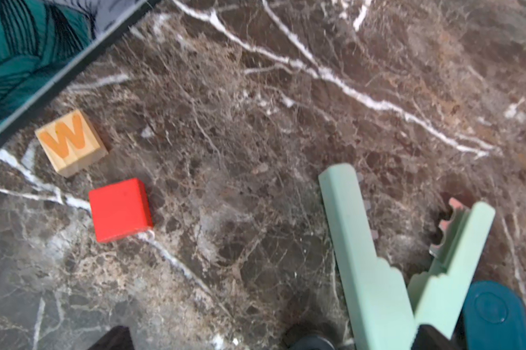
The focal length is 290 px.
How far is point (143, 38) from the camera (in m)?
0.223
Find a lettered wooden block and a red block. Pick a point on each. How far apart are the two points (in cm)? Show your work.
Lettered wooden block: at (69, 139), depth ~ 18.4 cm
Red block: at (121, 211), depth ~ 17.6 cm
Offset in the image plane ~ 5.6 cm
Depth offset = 18.4 - 17.6 = 0.8 cm
Total distance = sqrt(offset in the image plane**2 + depth offset**2) = sqrt(5.6**2 + 0.8**2) = 5.7 cm
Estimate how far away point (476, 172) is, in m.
0.227
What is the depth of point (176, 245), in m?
0.189
